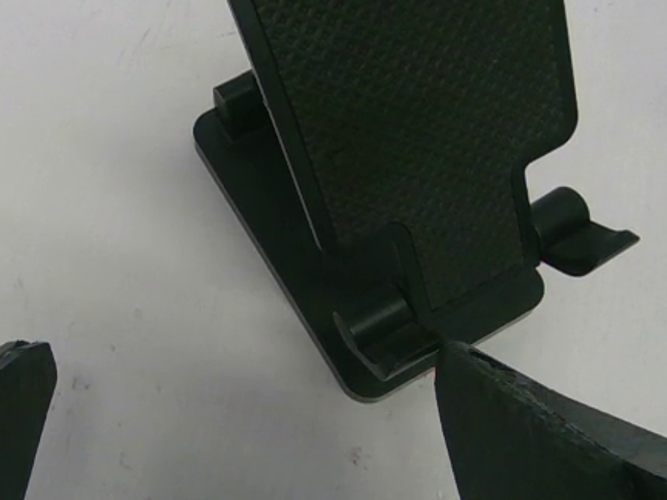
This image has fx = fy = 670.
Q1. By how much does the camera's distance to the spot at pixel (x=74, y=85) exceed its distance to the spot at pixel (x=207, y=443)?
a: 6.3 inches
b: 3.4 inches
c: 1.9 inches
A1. c

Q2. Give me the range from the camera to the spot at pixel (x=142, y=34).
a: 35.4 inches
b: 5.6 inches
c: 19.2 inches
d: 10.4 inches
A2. d

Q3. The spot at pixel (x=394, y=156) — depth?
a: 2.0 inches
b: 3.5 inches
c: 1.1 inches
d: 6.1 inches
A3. d

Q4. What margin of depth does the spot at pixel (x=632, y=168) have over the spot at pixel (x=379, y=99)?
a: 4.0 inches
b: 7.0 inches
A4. a

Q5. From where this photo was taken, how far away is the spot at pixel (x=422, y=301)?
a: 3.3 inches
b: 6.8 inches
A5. b

